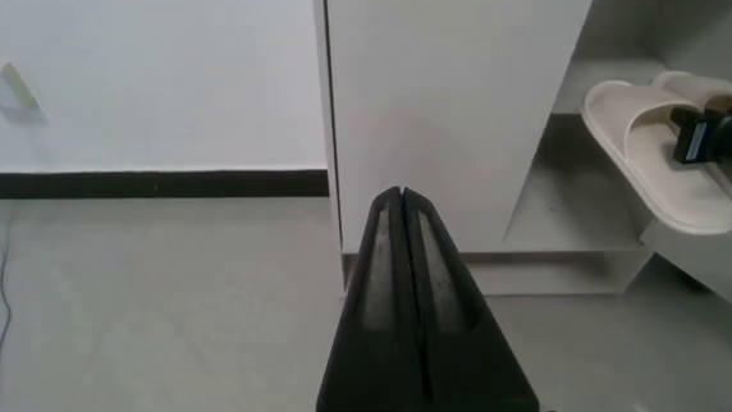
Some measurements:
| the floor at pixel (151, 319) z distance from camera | 64.8 cm |
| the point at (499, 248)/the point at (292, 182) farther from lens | the point at (292, 182) |
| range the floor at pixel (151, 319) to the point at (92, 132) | 33.7 cm |
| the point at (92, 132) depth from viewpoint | 70.9 cm |
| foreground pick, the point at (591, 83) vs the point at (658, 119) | the point at (658, 119) |
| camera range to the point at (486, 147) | 45.6 cm |
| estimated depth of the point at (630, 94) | 40.9 cm |
